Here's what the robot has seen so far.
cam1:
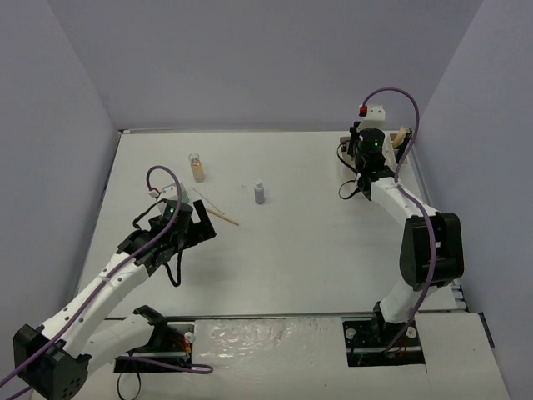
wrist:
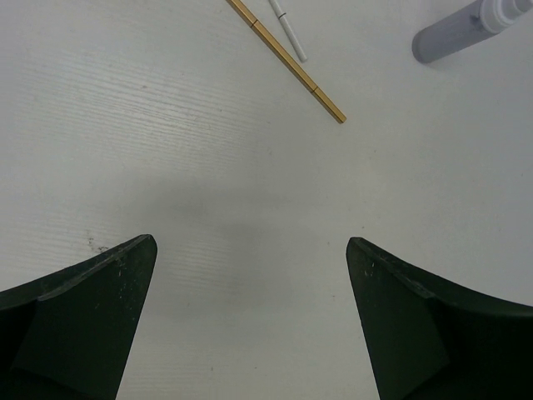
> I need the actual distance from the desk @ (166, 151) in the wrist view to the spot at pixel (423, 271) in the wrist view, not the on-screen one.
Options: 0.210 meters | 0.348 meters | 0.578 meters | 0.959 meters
0.210 meters
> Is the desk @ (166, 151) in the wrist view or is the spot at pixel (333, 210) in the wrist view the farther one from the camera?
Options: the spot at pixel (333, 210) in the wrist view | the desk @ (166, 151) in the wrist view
the spot at pixel (333, 210) in the wrist view
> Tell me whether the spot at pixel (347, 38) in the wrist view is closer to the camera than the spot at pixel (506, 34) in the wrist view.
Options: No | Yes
Yes
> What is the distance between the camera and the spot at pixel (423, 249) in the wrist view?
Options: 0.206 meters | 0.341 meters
0.341 meters
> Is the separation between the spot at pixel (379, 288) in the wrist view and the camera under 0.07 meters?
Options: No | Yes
No
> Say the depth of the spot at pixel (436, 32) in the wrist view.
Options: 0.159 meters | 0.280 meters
0.280 meters
